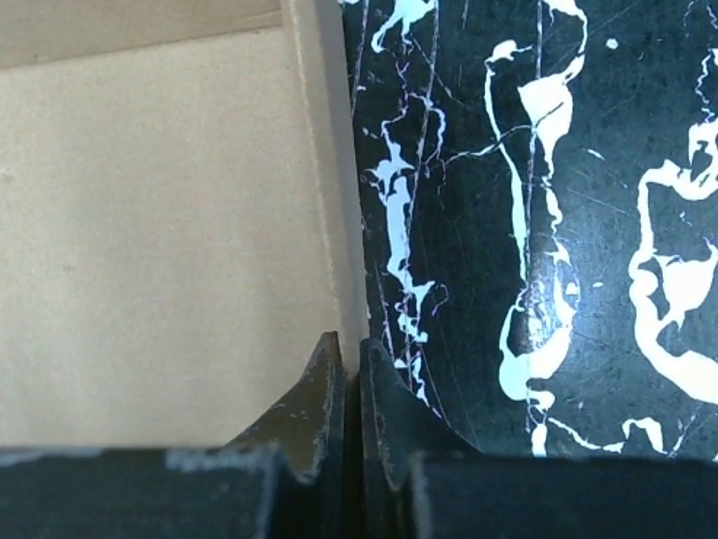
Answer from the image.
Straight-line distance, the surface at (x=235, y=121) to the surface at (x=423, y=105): 5 centimeters.
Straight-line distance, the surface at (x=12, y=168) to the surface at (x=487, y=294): 15 centimeters.
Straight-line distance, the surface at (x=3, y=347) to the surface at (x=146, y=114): 9 centimeters.
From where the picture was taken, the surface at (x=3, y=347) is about 18 centimeters away.
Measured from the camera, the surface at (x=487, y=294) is 17 centimeters away.
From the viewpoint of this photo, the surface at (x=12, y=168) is 17 centimeters away.
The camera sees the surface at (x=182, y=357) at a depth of 18 centimeters.
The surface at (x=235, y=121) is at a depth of 16 centimeters.
